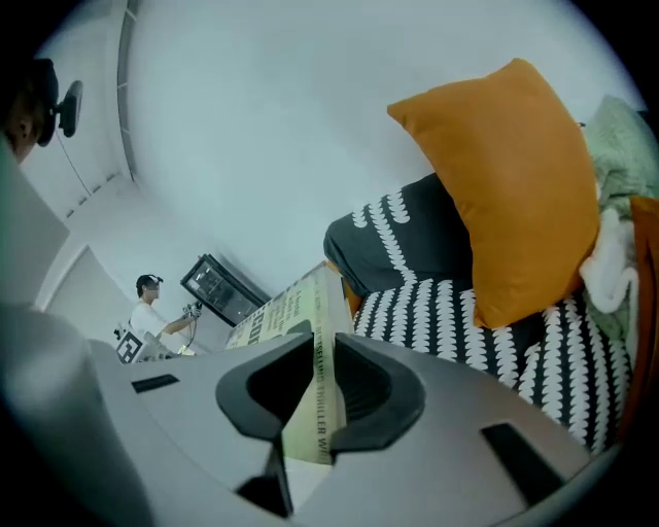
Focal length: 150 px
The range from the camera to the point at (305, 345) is 9.3 centimetres.
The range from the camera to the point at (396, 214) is 43.2 centimetres.
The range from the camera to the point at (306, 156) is 46.6 centimetres.
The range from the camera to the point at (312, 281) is 15.4 centimetres.
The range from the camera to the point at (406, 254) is 46.7 centimetres.
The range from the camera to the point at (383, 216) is 45.9 centimetres.
